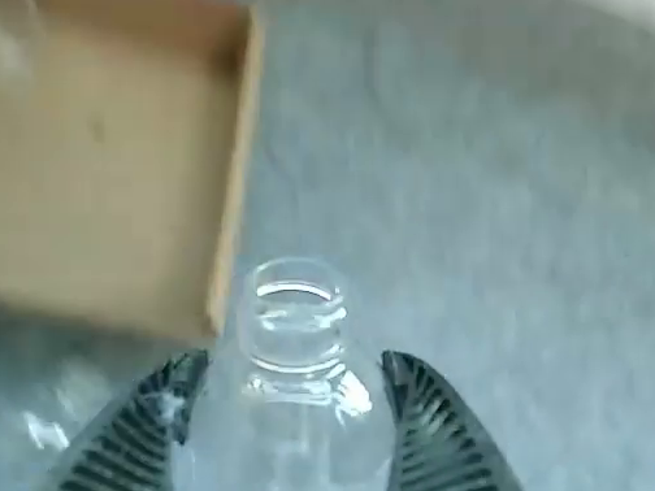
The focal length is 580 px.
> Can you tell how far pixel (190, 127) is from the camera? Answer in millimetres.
315 mm
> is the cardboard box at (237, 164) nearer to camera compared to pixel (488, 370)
yes
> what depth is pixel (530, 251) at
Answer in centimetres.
35.1 cm
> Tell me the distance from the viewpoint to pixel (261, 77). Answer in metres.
0.341 m
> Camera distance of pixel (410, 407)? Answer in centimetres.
10.1 cm
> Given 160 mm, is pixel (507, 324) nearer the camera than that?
no
